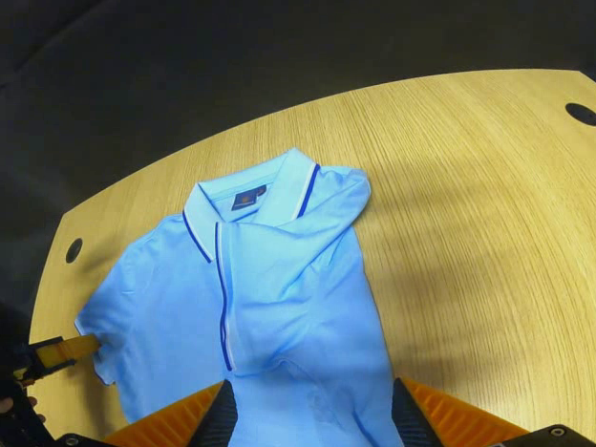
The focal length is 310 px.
[request] Is distance camera to the spot at pixel column 406, row 351 smaller than 9cm? Format: JSON
[reply] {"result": false}
[request] how much deeper in the frame is the spot at pixel column 387, row 97 than the spot at pixel column 503, row 259
(Unit: cm) Format: JSON
[reply] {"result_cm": 17.3}
[request] Estimate how far the spot at pixel column 406, row 351 lies from the spot at pixel column 254, row 308 in the physical scene. (Unit: cm) Format: JSON
[reply] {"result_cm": 13.3}
[request] How far does the spot at pixel column 254, row 308 lie from the point of view of this shot in cm? Format: JSON
[reply] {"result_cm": 25.2}
